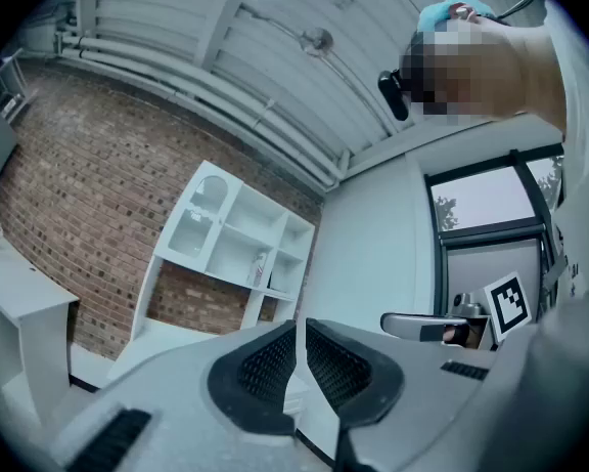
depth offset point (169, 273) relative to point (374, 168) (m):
-0.64
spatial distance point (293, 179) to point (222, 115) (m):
0.98
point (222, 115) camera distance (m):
1.13
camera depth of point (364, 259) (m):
1.21
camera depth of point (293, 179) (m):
1.72
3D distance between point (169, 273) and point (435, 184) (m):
2.35
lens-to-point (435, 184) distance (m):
1.15
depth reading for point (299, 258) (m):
1.20
